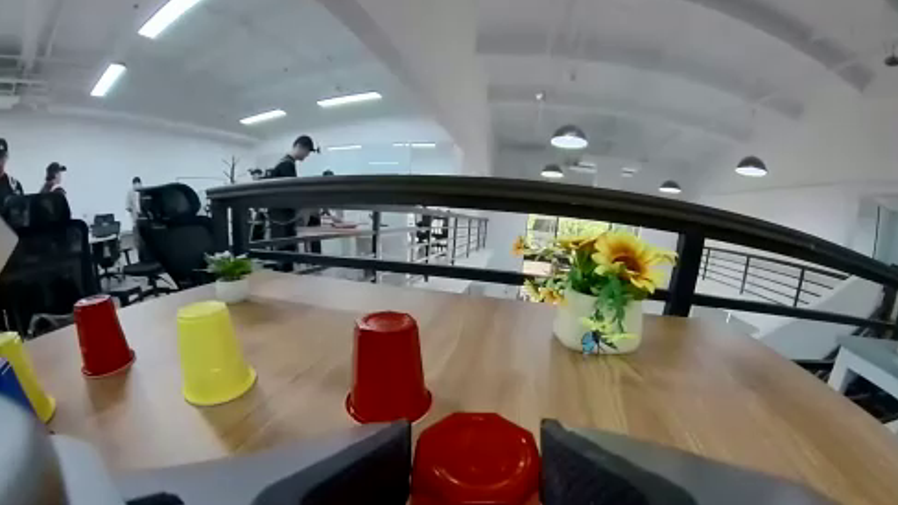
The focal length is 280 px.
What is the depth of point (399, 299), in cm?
52.2
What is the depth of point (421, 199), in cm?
66.7
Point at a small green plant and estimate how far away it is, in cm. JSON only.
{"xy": [224, 266], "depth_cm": 39.0}
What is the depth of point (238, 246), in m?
0.81
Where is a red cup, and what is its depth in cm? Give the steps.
Pixel: (388, 351)
Endpoints: (354, 366), (421, 366)
Size in pixels = 421 - 354 = 67 px
Actual size ≈ 5.0 cm
Distance from the camera = focal length * actual size / size in pixels = 280 * 5.0 / 67 = 20.9 cm
